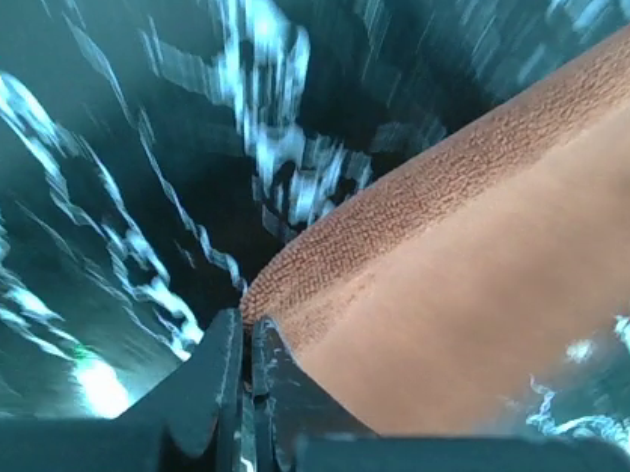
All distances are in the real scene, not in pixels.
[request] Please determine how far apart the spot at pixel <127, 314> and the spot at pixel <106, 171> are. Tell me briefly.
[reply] About 82 millimeters.
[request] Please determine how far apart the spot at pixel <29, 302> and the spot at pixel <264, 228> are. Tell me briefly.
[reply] About 140 millimeters.
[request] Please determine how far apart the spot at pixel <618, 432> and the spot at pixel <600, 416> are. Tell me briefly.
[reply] About 17 millimeters.
